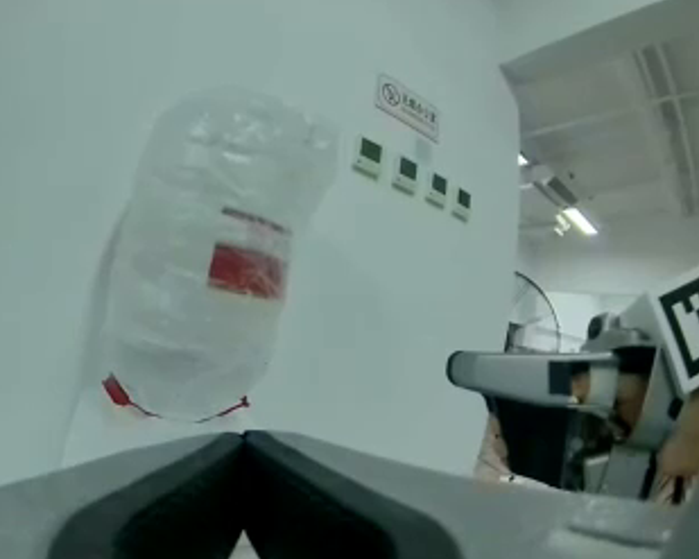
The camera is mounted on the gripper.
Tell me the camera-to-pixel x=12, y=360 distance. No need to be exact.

Depth: 378 mm.

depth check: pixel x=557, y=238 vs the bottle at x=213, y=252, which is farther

Probably pixel x=557, y=238.

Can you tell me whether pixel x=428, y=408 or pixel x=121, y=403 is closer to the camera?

Pixel x=121, y=403, by the look of it.

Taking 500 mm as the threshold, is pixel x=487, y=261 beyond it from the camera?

yes

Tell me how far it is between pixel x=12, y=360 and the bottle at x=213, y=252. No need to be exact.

That's roughly 429 mm.

